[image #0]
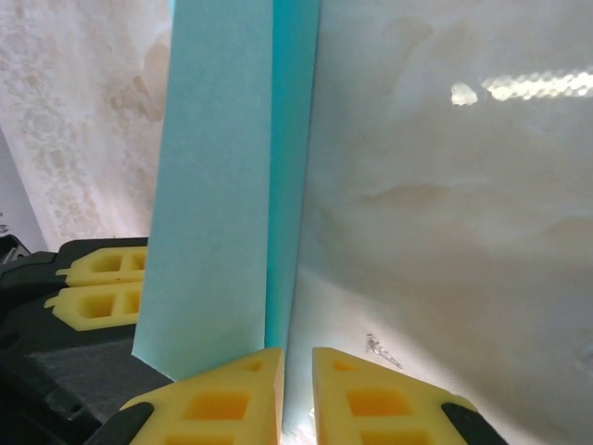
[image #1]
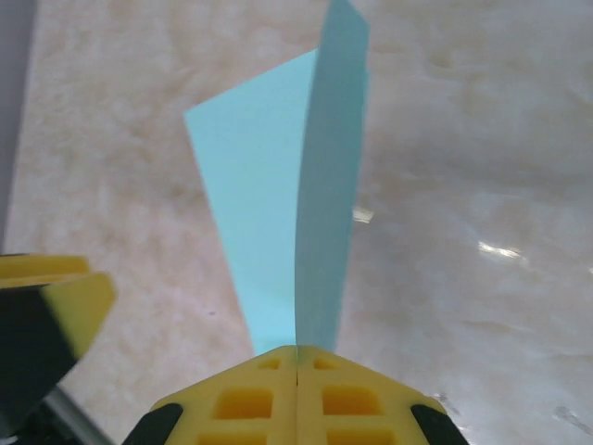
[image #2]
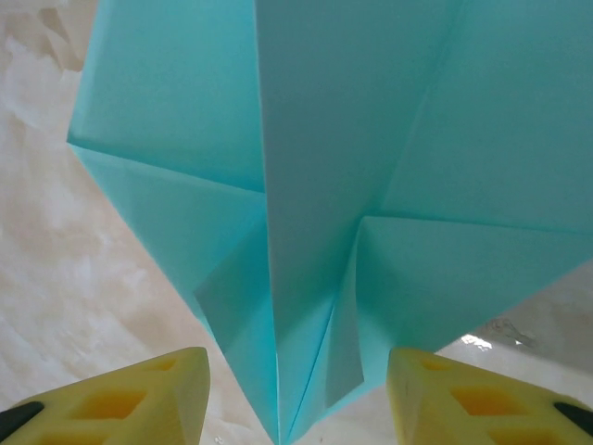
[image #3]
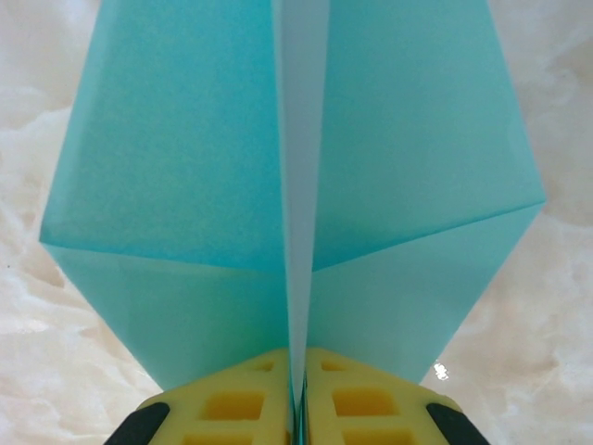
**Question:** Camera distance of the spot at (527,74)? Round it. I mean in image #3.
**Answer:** ~3 inches.

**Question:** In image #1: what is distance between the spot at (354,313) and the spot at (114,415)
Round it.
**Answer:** ~11 inches.

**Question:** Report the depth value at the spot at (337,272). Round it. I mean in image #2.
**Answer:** ~4 inches.

